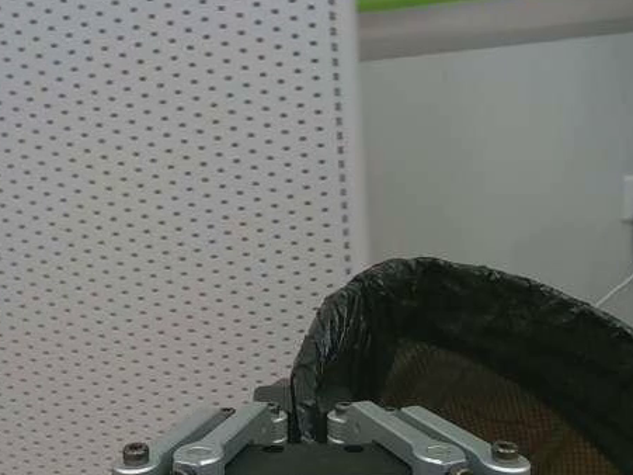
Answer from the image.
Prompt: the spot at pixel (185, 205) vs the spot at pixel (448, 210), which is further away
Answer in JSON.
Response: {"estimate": "spot at pixel (448, 210)"}

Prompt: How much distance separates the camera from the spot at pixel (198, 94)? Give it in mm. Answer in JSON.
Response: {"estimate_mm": 548}

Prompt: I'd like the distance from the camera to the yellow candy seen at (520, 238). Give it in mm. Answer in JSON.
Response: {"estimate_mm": null}

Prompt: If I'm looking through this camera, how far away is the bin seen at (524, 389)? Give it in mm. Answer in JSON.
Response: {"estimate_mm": 277}

